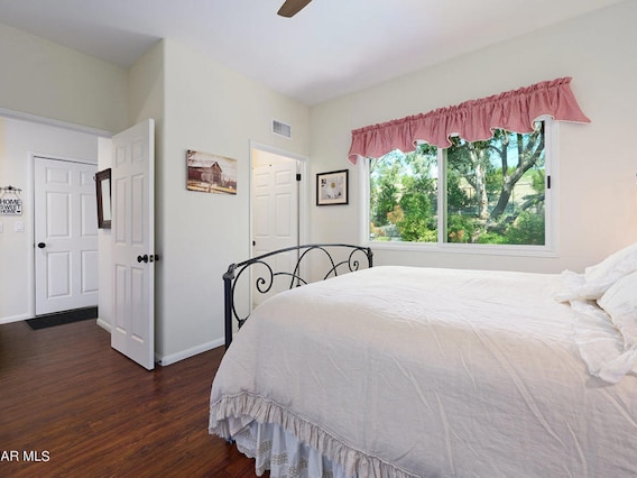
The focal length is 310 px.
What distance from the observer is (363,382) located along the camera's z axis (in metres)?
1.00

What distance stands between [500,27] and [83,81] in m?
3.53

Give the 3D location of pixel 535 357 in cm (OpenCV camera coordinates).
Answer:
(56, 30, 78)

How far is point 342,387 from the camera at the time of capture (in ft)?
3.44

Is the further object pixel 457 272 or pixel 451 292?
pixel 457 272

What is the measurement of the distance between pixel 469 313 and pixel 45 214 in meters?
5.02

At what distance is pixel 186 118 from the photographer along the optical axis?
8.98ft

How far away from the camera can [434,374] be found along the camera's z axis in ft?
2.87

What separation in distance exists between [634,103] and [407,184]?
69.1 inches

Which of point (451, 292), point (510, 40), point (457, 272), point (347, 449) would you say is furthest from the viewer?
point (510, 40)

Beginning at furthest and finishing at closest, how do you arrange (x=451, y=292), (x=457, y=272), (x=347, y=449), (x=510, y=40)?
(x=510, y=40), (x=457, y=272), (x=451, y=292), (x=347, y=449)

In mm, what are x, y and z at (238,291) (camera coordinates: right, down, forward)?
(-817, 534, 3202)

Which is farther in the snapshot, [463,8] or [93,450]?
[463,8]

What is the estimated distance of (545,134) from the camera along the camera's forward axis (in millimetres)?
2447

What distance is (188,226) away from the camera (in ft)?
9.10

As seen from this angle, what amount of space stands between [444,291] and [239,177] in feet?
7.84

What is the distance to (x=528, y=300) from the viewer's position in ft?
4.08

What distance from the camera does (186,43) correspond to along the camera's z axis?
2678 millimetres

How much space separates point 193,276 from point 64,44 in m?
2.22

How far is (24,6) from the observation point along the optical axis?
7.27 feet

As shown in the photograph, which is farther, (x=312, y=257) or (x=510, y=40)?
(x=312, y=257)

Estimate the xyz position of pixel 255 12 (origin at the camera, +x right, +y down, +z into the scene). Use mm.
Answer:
(-457, -1644, 2269)

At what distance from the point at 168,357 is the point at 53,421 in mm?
834
